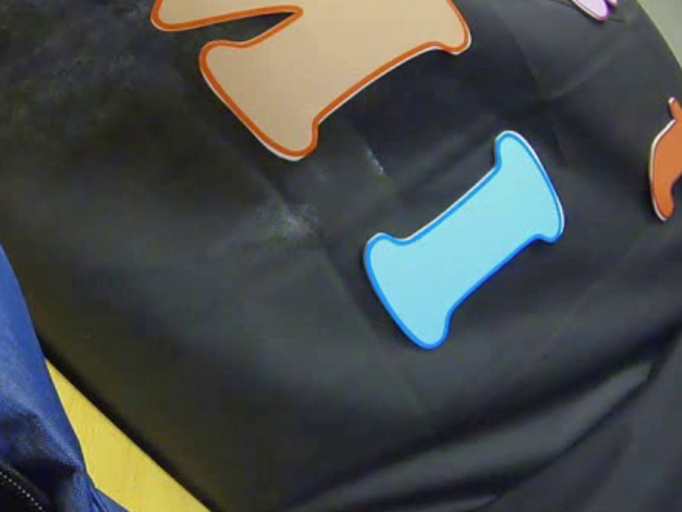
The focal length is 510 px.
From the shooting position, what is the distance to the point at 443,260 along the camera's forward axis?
577 mm

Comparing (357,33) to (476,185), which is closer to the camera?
(357,33)

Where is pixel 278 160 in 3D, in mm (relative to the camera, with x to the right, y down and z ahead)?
(-56, -107, 489)

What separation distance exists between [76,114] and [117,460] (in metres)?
0.43

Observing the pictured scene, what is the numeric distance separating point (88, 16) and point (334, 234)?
1.156 ft

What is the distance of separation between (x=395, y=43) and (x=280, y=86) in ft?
0.47

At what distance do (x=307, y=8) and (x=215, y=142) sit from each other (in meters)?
0.19

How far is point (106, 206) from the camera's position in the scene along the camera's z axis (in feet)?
1.47

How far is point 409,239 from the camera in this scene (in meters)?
0.56

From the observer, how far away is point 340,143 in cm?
50.5

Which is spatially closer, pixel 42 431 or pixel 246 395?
pixel 42 431

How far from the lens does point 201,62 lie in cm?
43.9

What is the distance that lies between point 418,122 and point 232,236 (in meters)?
0.25

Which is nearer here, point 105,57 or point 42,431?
point 42,431

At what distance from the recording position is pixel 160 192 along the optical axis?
460 mm

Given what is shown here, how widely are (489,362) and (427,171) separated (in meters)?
0.29

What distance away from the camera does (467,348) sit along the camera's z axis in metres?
0.62

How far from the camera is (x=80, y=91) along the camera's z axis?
410 millimetres

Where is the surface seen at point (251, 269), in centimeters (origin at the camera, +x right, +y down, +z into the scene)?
(-9.4, 1.7, 50.9)

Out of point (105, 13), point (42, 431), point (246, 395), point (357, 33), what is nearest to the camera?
point (42, 431)

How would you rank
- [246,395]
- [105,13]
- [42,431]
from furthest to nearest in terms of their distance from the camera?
[246,395] > [105,13] > [42,431]

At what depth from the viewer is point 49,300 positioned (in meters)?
0.45

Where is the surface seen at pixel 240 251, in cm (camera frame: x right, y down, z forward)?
(-10.3, -0.5, 50.1)
